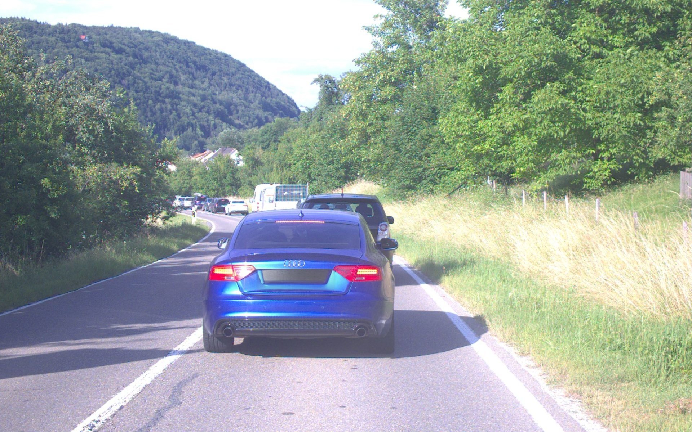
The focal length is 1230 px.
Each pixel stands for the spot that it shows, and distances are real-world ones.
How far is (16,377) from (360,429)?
361 centimetres

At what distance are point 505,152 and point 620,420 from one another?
37.8m

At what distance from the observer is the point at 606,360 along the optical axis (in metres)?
10.8

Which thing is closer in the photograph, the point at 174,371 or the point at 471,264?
the point at 174,371

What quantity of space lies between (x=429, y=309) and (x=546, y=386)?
23.1 feet

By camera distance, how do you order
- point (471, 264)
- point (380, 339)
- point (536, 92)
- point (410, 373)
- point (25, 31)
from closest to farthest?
point (410, 373) → point (380, 339) → point (471, 264) → point (536, 92) → point (25, 31)

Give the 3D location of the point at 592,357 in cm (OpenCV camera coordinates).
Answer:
(220, 128, 1093)

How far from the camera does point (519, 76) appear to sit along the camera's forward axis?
125 ft

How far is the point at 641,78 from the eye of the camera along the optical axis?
121 feet

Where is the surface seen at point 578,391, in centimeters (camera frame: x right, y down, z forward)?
(182, 139, 958)

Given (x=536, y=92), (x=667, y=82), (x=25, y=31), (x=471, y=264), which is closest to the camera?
(x=471, y=264)

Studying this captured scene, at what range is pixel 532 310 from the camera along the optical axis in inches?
607

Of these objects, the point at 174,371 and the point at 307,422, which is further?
the point at 174,371

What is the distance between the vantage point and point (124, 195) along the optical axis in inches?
1454

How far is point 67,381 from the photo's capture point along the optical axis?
10.0 m

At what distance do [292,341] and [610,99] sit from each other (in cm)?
2862

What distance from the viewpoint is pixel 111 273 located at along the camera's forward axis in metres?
23.6

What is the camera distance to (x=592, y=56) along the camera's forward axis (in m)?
39.0

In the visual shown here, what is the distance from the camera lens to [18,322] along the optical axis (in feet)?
48.9

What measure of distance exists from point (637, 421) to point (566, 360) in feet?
9.22

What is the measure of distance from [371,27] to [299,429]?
219 ft

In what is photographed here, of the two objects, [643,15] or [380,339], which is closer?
[380,339]

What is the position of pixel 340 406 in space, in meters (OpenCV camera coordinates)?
(-0.02, 1.41, 8.98)
